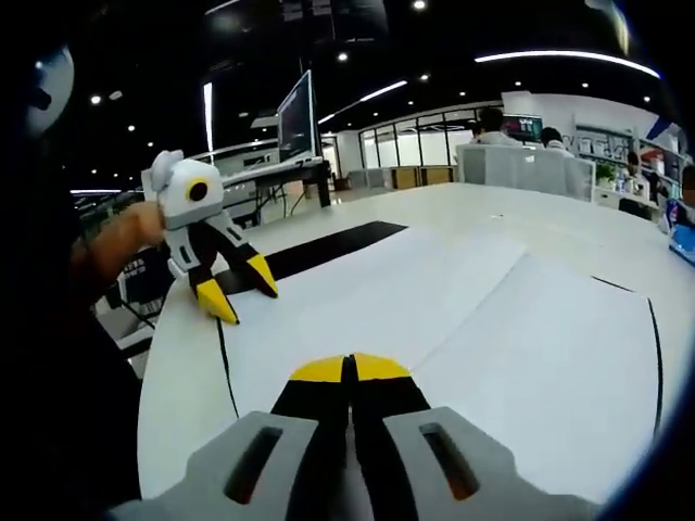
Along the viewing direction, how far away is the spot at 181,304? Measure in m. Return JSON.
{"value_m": 0.23}
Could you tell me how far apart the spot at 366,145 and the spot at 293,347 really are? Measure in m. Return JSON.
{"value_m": 5.93}
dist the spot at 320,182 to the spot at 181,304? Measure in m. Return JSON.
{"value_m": 0.58}
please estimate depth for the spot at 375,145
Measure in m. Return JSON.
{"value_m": 5.30}
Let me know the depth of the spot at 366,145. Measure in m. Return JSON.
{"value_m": 5.31}
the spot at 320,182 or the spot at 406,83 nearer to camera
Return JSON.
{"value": "spot at 320,182"}
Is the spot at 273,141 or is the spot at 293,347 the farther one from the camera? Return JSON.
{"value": "spot at 273,141"}
